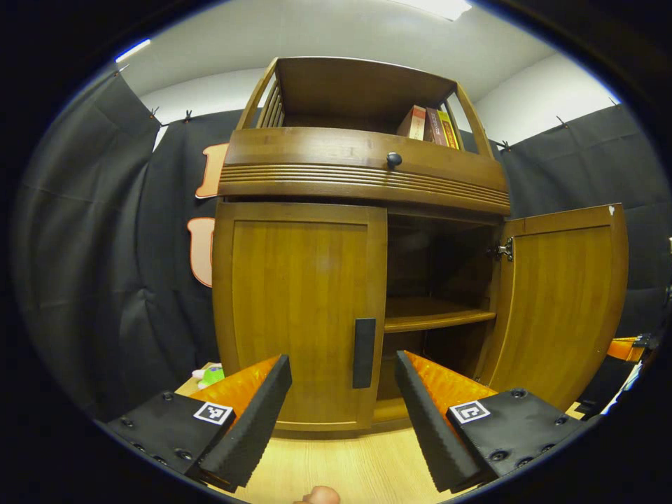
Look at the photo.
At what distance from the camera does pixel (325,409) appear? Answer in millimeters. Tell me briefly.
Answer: Pixel (325,409) sits 337 millimeters from the camera.
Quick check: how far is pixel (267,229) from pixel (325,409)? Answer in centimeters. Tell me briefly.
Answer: The Euclidean distance from pixel (267,229) to pixel (325,409) measures 39.9 centimeters.
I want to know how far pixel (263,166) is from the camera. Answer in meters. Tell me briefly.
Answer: The z-distance from the camera to pixel (263,166) is 0.332 meters.
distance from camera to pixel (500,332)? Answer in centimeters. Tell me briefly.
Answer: The z-distance from the camera to pixel (500,332) is 35.4 centimeters.
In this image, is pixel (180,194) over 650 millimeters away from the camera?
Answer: yep
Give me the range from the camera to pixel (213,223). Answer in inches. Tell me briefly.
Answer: The depth of pixel (213,223) is 32.3 inches.
